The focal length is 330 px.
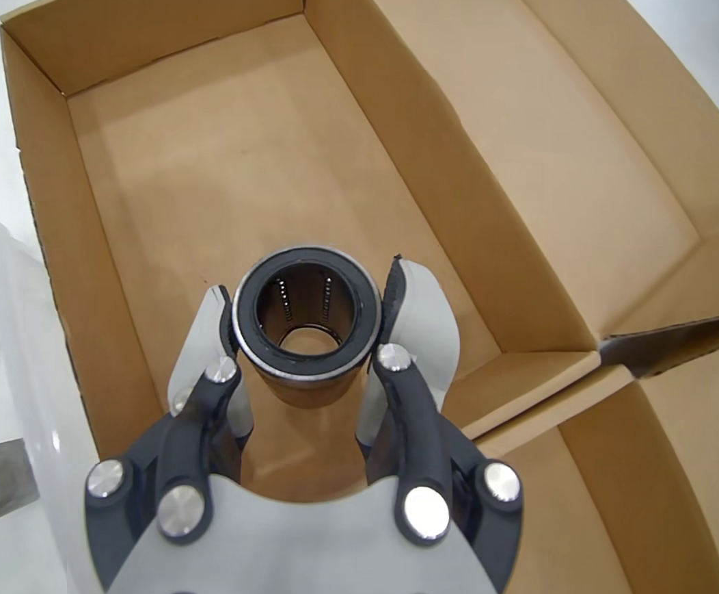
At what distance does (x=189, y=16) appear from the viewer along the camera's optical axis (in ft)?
0.680

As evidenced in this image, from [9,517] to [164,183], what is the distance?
0.743ft

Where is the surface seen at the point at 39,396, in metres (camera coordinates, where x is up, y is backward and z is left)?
(-0.033, -0.092, 0.105)

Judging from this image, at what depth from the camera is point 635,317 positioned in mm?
163

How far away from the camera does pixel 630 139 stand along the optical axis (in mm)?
263

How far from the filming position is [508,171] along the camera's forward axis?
0.552 ft

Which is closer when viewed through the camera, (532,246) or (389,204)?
(532,246)

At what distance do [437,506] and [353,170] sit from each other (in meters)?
0.209

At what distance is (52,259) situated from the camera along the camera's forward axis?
12.9cm

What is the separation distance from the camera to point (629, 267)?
0.598ft

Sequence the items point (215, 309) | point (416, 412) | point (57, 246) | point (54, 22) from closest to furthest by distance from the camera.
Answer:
1. point (416, 412)
2. point (215, 309)
3. point (57, 246)
4. point (54, 22)

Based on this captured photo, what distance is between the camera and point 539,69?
23.3 centimetres

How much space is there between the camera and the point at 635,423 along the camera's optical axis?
0.160m

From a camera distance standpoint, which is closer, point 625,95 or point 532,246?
point 532,246

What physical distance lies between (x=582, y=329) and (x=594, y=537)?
0.465 feet

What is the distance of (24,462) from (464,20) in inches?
14.91

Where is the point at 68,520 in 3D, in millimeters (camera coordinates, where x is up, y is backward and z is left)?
(-69, -86, 89)

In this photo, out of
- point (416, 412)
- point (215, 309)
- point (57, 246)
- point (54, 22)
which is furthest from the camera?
point (54, 22)

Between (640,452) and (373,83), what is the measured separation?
25.4cm

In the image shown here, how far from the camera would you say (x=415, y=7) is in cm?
19.3

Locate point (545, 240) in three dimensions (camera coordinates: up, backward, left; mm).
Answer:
(27, -161, -87)

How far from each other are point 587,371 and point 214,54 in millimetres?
316

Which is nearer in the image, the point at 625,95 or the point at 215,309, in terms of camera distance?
the point at 215,309
